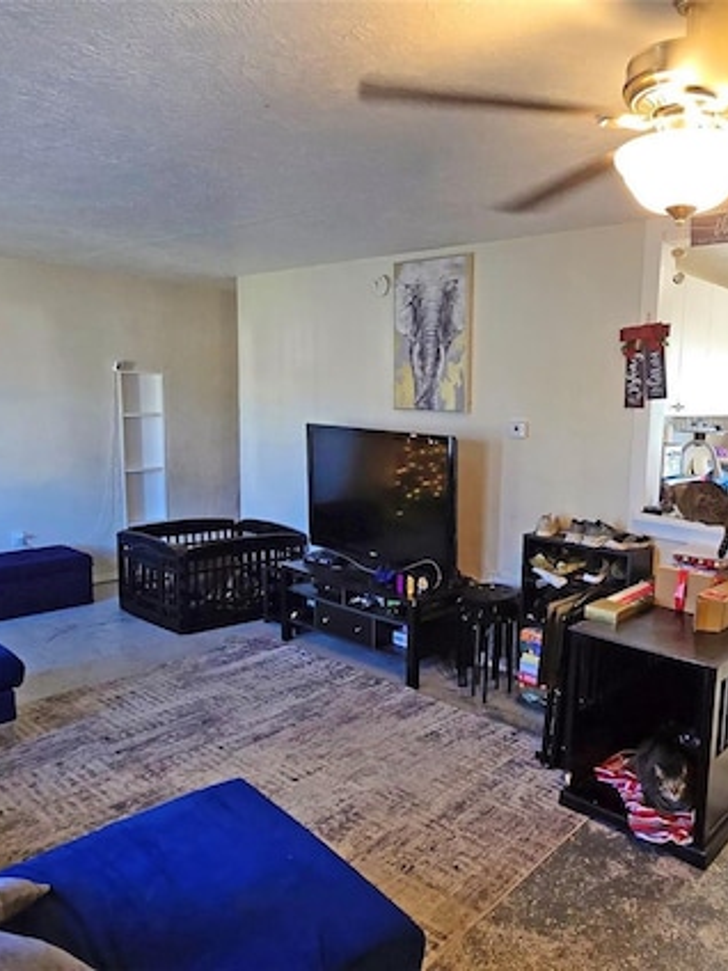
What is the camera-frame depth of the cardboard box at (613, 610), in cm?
276.3
